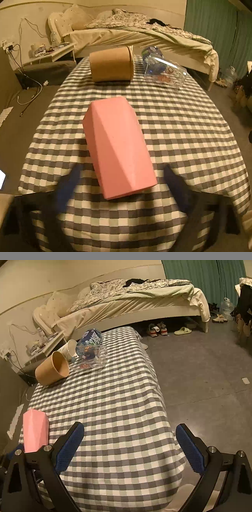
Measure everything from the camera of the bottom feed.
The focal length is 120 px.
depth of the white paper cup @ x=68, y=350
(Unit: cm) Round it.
35 cm
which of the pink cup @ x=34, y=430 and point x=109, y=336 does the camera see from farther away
point x=109, y=336
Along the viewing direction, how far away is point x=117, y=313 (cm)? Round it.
116 cm
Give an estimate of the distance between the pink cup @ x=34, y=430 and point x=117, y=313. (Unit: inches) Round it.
53 in
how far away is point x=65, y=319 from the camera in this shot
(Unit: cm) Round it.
120 cm
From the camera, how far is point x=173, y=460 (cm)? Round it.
13 cm
